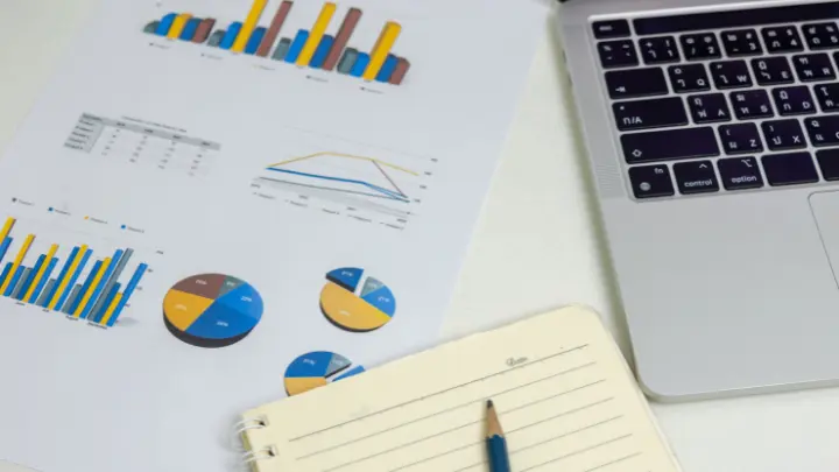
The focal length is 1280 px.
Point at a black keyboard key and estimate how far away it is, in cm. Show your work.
Location: (669, 145)
Opposite edges: (624, 148), (716, 141)
Apparent span = √((716 - 624)² + (148 - 141)²) = 92 px
True span ≈ 4.1 cm
Distance from the camera = focal length · true span / apparent span = 1280 · 4.1 / 92 = 57.0 cm
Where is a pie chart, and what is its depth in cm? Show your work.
Location: (212, 310)
Opposite edges: (163, 311), (261, 308)
Apparent span = √((261 - 163)² + (311 - 308)²) = 98 px
True span ≈ 4.2 cm
Distance from the camera = focal length · true span / apparent span = 1280 · 4.2 / 98 = 54.9 cm
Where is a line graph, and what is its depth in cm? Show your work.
Location: (344, 178)
Opposite edges: (253, 164), (428, 190)
Apparent span = √((428 - 253)² + (190 - 164)²) = 177 px
True span ≈ 8.0 cm
Distance from the camera = focal length · true span / apparent span = 1280 · 8.0 / 177 = 57.9 cm
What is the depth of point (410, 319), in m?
0.543
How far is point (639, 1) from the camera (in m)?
0.608
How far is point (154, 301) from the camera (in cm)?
54.9
